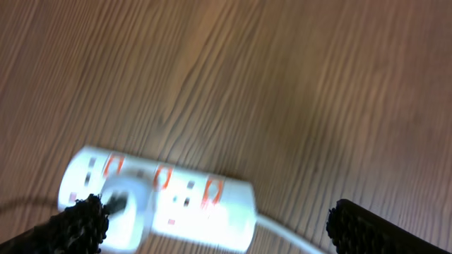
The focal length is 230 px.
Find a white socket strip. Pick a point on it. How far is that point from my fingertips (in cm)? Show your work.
Where the fingertips would meet: pixel (223, 210), depth ~ 9.5 cm
White socket strip: pixel (192, 205), depth ~ 23.2 cm
Forward = object depth - fingertip depth = 23.2 - 9.5 = 13.7 cm
Right of the fingertips ~ -3.2 cm
Down from the fingertips ~ 4.6 cm
Distance = sqrt(forward**2 + right**2 + down**2) = sqrt(13.7**2 + (-3.2)**2 + 4.6**2) = 14.8 cm
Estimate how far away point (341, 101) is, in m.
0.262
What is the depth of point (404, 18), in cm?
26.9
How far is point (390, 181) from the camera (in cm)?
24.9
